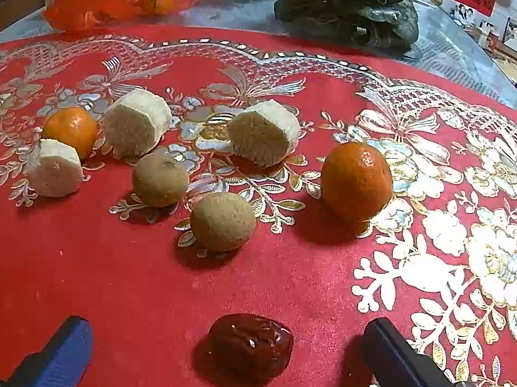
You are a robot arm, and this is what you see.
The dark red date width? Measure in centimeters.
Roughly 2.8 cm.
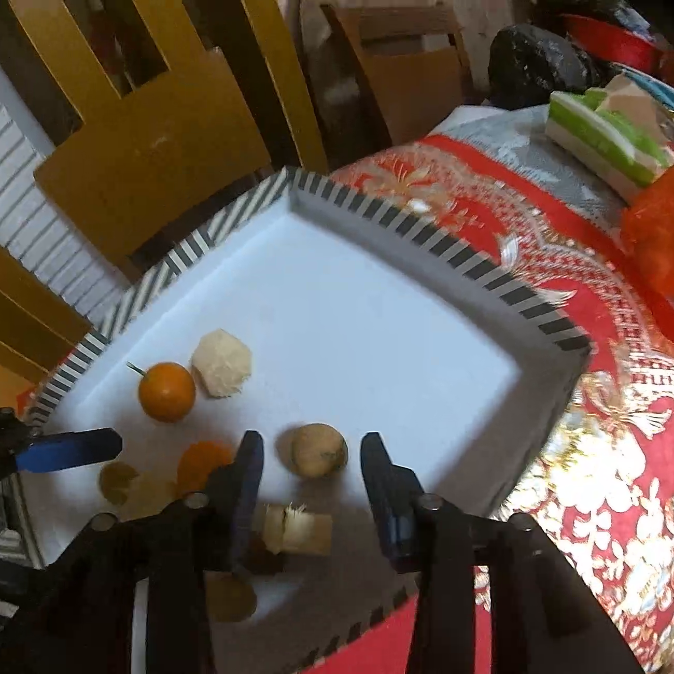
The round tan fruit width? Measure in centimeters.
Roughly 2.4 cm.
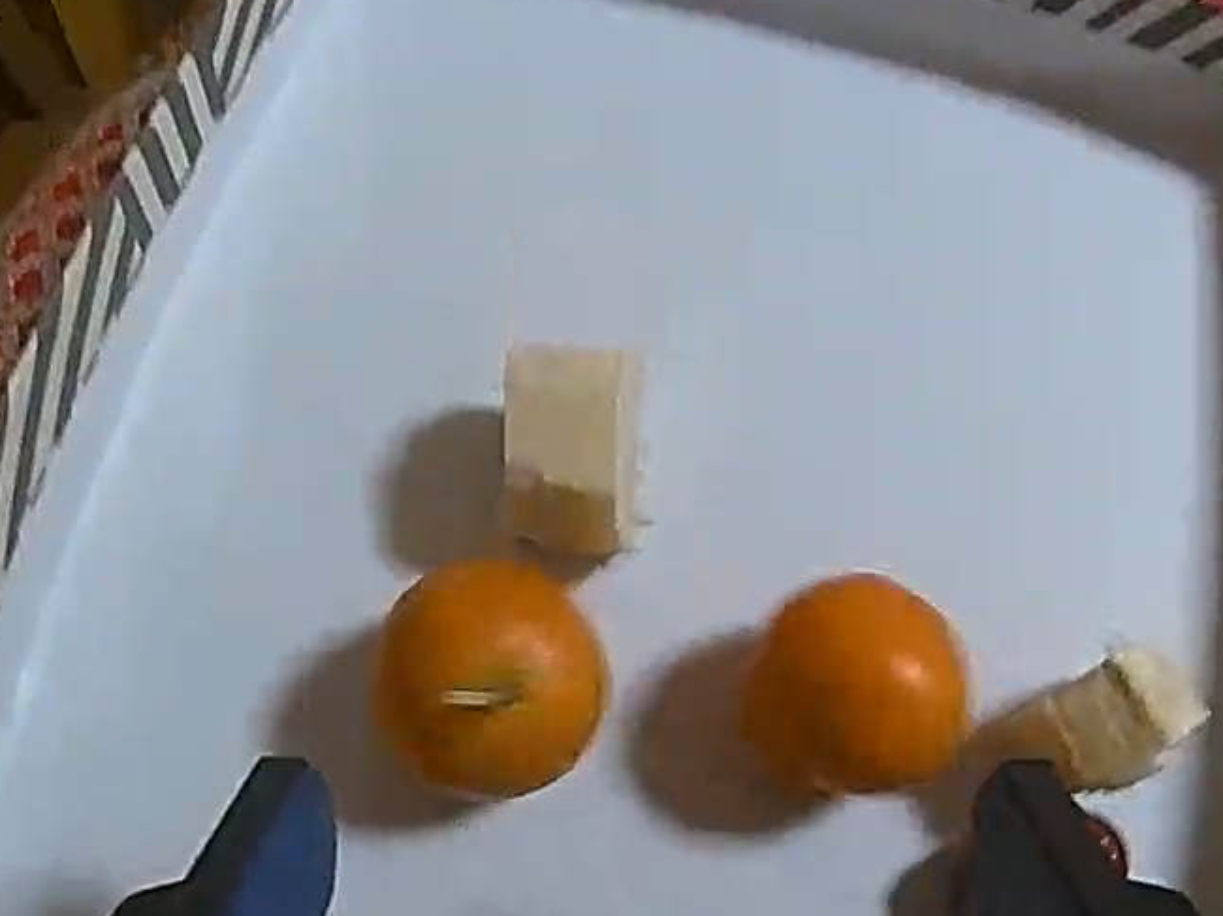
The pale chunk width? Measure in centimeters.
Roughly 1.9 cm.
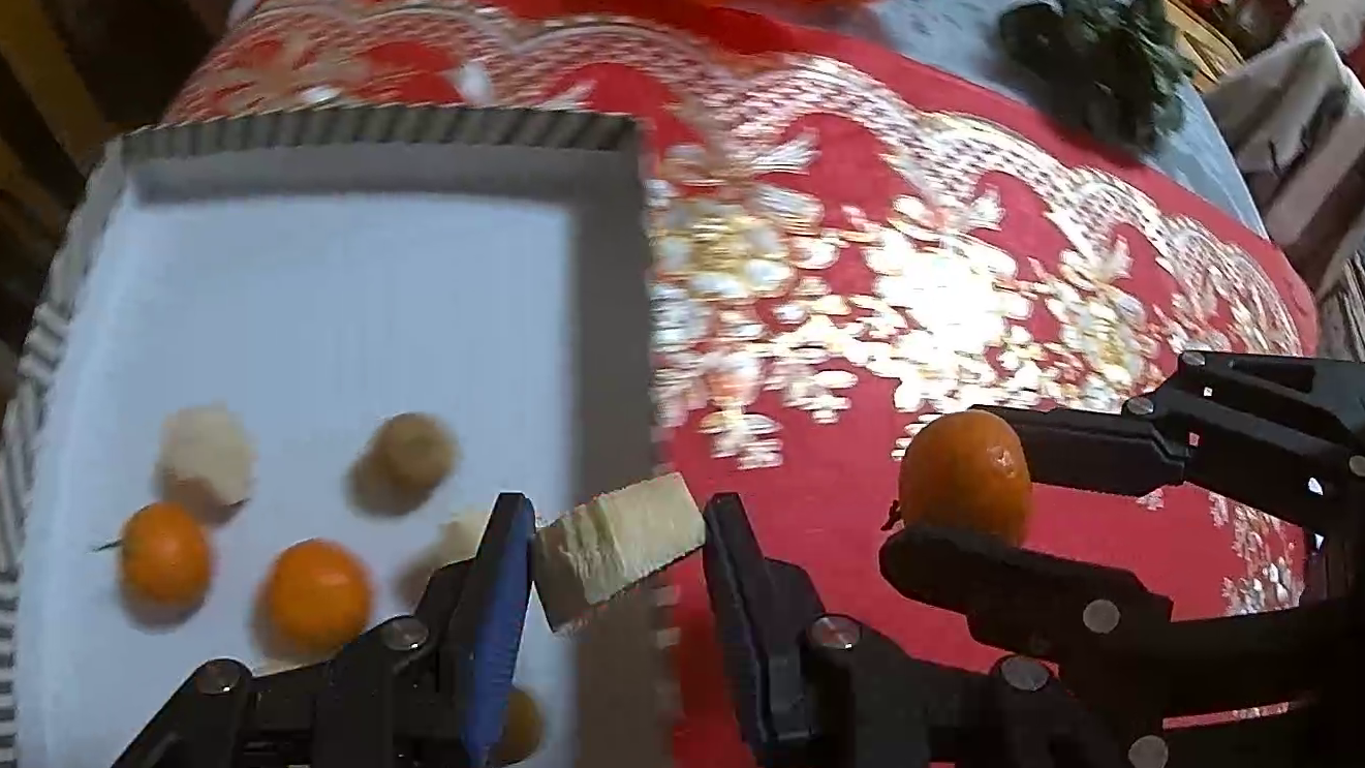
The pale fruit chunk width? Measure in centimeters.
Roughly 1.6 cm.
